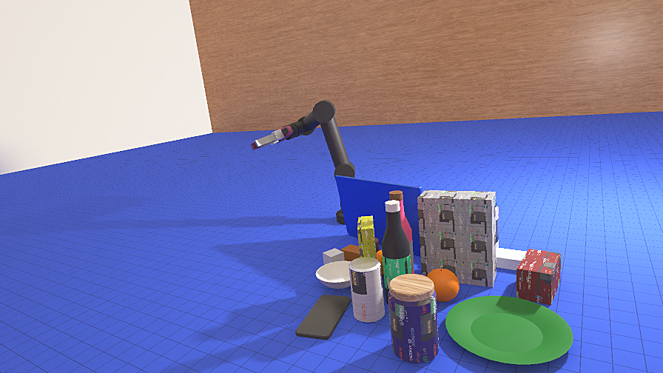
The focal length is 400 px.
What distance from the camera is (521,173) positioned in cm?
185.8

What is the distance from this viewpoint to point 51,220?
6.398ft

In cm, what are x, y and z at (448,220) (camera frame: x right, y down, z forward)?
(26.6, 7.7, 92.2)

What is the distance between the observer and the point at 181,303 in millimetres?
1001

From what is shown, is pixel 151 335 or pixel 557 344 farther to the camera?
pixel 151 335

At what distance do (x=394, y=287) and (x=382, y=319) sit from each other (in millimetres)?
180

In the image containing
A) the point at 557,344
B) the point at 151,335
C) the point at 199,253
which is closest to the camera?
the point at 557,344

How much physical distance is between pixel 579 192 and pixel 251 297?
1.25 metres

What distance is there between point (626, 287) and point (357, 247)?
24.34 inches

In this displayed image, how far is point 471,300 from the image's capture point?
846mm

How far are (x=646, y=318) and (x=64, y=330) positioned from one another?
1.23 metres

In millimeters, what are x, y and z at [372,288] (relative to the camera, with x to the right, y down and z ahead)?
(83, 205, 811)

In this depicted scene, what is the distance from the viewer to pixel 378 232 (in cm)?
120.8

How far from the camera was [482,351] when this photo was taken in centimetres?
69.4

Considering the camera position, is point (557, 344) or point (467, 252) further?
point (467, 252)

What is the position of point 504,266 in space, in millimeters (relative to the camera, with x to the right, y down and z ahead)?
(426, 198, 995)

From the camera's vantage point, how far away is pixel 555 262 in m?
0.85

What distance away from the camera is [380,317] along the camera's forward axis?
835 millimetres

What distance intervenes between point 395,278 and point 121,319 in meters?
0.67

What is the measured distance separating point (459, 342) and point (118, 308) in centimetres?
82.0

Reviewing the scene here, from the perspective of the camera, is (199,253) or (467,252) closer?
(467,252)

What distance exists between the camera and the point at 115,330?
91.4 centimetres

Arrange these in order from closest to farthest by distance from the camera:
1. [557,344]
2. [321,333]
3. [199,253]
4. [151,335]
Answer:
[557,344] → [321,333] → [151,335] → [199,253]
